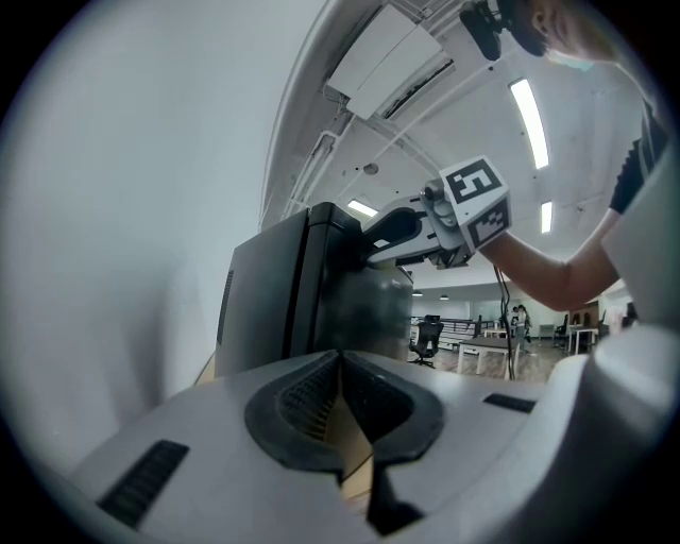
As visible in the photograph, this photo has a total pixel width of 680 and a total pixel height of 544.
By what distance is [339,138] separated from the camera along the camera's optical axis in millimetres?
1517

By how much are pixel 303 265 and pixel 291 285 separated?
0.027m

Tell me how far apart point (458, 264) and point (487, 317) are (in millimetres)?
6387

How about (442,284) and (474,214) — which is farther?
(442,284)

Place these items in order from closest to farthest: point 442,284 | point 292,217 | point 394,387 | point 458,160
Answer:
point 394,387 → point 292,217 → point 458,160 → point 442,284

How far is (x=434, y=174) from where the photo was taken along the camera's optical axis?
2410mm

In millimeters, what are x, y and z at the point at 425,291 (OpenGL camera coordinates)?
(2970, -655, -5171)

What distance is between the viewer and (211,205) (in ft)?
1.470

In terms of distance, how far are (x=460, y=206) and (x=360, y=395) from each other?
189 millimetres

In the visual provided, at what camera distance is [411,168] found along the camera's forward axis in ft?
8.482

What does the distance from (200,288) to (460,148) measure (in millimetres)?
3369

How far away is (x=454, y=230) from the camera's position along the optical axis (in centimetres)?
15.9

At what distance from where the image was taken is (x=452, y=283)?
4.746m

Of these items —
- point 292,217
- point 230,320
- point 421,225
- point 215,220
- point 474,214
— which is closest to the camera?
point 474,214

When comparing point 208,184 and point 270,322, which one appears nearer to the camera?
point 270,322

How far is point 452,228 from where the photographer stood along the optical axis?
0.159 m

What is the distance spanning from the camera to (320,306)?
163mm

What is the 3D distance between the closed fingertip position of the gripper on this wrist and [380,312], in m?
0.158

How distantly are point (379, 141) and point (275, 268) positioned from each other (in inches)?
118.01

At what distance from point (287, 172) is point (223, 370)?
142.95 inches

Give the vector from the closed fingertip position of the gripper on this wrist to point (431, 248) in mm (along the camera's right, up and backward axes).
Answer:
(101, 83, -65)

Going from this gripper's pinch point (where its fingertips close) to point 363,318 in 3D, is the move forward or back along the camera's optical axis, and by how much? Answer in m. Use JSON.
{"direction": "forward", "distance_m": 0.109}

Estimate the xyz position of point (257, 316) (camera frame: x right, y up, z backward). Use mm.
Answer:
(-122, -64, -219)

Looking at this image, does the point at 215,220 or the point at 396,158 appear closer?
the point at 215,220

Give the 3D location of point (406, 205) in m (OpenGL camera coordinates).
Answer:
(0.097, 0.098, -0.214)

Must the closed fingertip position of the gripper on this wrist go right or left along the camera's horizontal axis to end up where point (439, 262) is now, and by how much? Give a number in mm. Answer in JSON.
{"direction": "right", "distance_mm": 126}

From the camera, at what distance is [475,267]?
451.5 cm
